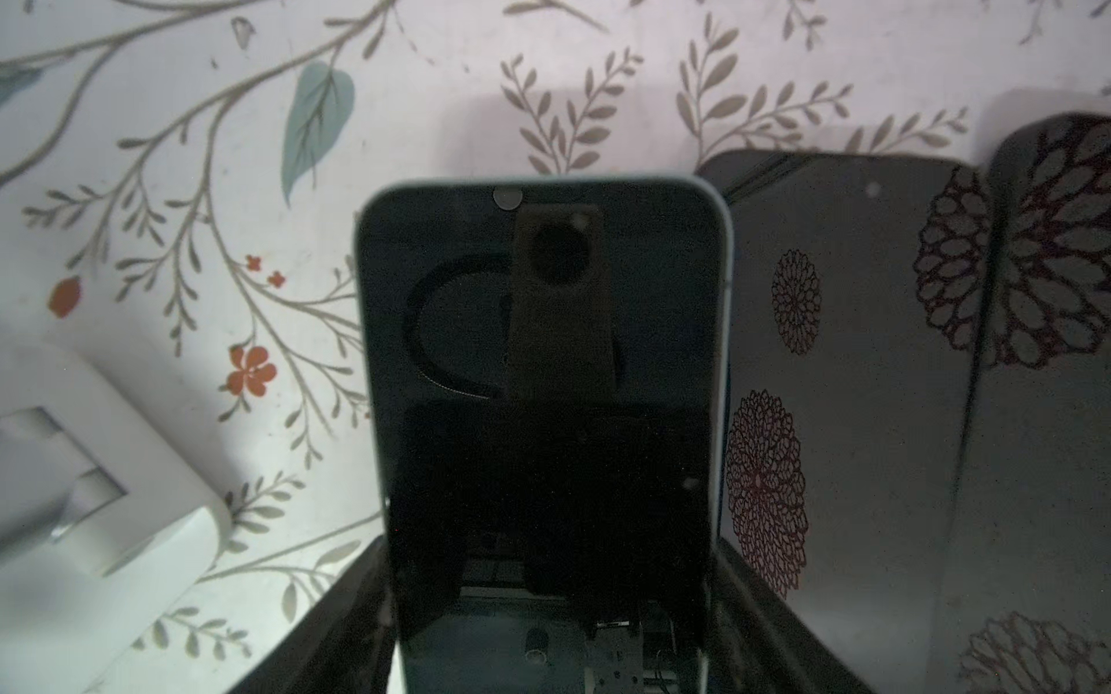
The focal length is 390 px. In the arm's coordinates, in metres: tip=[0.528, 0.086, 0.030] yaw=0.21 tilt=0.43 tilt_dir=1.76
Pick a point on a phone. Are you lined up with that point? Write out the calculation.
Phone: at (599, 555)
Spot straight below the gripper: (548, 557)
Gap right in the picture ≈ 0.011 m
Gap up in the picture ≈ 0.006 m
Picture right, in the arm's axes = (cos(yaw), sin(yaw)) = (cos(0.21), sin(0.21)) = (0.978, 0.208)
Picture up, in the arm's axes = (-sin(yaw), cos(yaw)) = (-0.208, 0.978)
Move = gap right × picture right + gap up × picture up = 0.011 × (0.978, 0.208) + 0.006 × (-0.208, 0.978) = (0.010, 0.008) m
Target = tip + move = (0.528, 0.086) + (0.010, 0.008) = (0.538, 0.094) m
Length of the move = √(0.010² + 0.008²) = 0.013 m
Lined up (within 0.02 m)? 0.013 < 0.02, so yes
